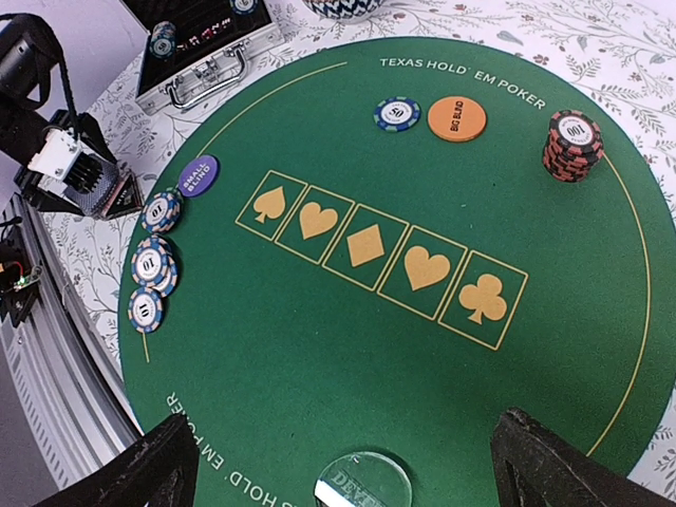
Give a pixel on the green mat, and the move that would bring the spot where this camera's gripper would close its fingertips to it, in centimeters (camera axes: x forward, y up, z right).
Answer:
[349, 349], offset (13.6, -1.1, 0.4)

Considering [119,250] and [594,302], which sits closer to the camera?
[594,302]

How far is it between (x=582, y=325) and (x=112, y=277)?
1.338 feet

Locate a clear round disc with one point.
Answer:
[364,481]

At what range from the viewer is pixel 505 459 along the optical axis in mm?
85

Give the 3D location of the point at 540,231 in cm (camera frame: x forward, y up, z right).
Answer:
(22.3, 1.4, 13.8)

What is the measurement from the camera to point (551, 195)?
23.0cm

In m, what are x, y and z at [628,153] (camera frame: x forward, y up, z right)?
(0.223, 0.080, 0.237)

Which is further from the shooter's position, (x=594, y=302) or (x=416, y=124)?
(x=416, y=124)

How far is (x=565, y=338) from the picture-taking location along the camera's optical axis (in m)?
0.193

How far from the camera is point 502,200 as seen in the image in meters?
0.239

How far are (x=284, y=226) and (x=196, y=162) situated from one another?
13.1cm

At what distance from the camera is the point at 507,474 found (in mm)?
83

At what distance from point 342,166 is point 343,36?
0.193 metres

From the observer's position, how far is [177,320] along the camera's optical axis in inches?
10.73

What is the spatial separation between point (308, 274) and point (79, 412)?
0.276 meters

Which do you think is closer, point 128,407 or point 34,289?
point 128,407

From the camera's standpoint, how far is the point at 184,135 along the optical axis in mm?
366

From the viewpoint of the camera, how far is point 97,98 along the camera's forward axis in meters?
0.548
